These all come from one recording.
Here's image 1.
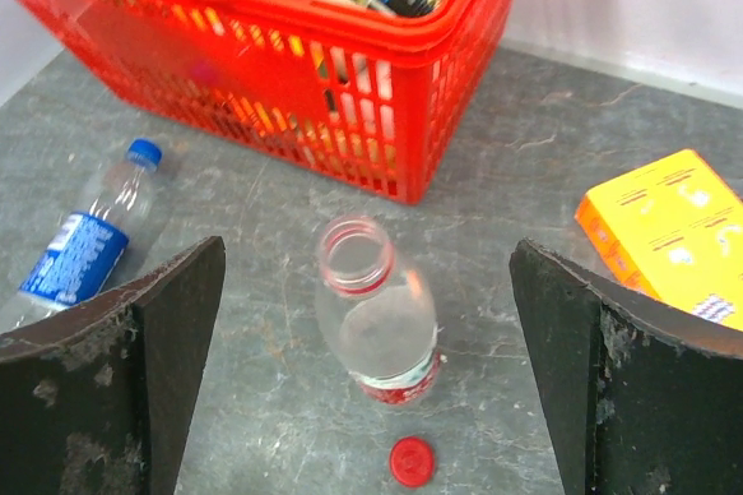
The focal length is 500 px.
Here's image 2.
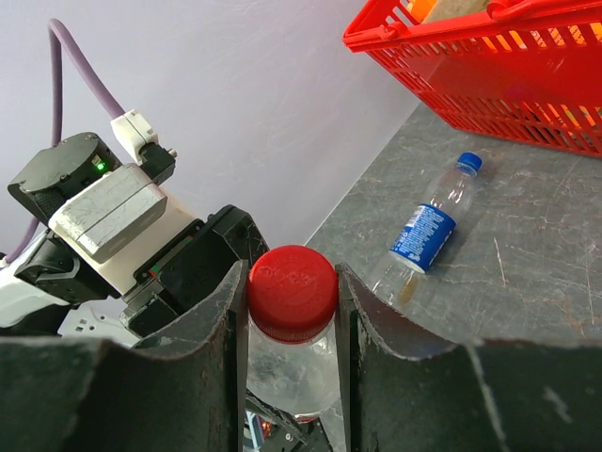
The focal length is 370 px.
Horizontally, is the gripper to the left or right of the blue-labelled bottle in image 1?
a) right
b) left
a)
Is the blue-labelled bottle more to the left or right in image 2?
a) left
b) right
b)
